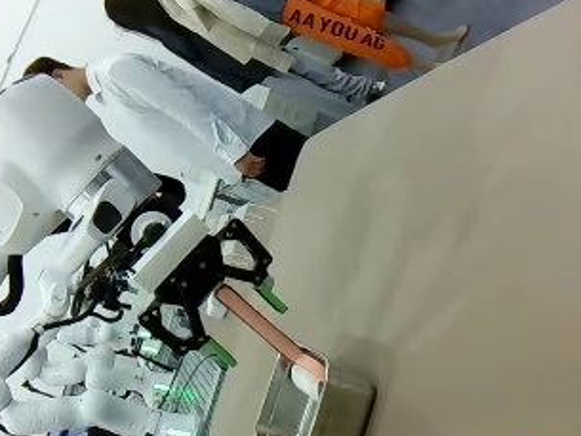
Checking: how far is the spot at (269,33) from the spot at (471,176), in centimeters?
254.4
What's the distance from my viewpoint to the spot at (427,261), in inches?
24.9
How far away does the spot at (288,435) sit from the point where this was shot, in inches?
29.9
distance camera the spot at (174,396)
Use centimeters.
270.7
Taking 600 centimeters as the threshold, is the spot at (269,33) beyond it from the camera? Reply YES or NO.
NO.
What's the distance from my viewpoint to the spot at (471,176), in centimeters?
60.9
